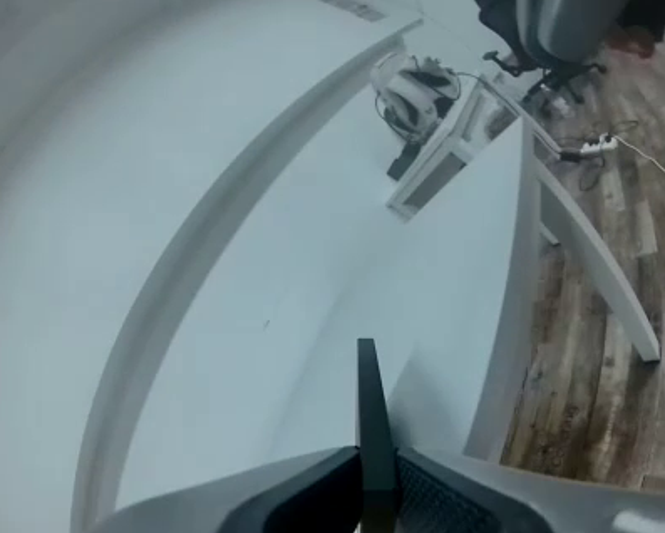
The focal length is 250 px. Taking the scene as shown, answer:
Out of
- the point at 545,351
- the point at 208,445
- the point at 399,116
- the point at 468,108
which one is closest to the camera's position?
the point at 545,351

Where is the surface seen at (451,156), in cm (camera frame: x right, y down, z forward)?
(45.9, -46.2, 94.6)

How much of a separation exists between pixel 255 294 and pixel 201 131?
789mm

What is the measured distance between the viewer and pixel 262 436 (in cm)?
87.7

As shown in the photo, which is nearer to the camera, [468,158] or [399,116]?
[468,158]

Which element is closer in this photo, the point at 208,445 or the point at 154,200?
the point at 208,445

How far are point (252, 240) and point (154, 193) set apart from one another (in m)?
0.450

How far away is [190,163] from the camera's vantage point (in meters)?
1.043

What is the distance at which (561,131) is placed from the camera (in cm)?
127.3

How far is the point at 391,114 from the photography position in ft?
4.008

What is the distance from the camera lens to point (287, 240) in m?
1.171

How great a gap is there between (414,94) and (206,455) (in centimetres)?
174.4

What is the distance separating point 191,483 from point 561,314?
163.2 centimetres

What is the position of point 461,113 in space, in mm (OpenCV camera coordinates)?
(490, -648, 908)

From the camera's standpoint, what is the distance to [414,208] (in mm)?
1316

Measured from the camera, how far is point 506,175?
0.863ft

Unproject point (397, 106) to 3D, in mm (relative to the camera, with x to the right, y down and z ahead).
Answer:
(277, -761, 1110)

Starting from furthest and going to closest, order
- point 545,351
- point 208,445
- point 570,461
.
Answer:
point 208,445
point 545,351
point 570,461

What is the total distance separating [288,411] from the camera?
83.0 cm

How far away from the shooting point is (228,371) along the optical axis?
94.2cm

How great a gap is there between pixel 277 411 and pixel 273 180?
41.56 inches

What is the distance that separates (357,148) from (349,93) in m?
0.490

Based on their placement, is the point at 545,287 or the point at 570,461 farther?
the point at 545,287
